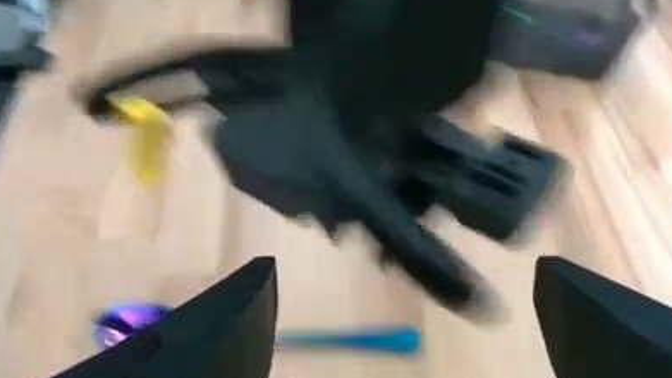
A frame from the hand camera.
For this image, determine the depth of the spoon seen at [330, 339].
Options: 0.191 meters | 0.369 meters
0.369 meters
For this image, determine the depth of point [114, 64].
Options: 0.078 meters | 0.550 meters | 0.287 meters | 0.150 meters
0.550 meters
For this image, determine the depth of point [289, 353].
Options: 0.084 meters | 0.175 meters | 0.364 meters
0.364 meters
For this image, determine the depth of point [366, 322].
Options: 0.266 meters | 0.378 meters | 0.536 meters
0.378 meters
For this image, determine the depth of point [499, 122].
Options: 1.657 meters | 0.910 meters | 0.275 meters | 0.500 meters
0.500 meters
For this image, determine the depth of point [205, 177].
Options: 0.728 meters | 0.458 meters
0.458 meters
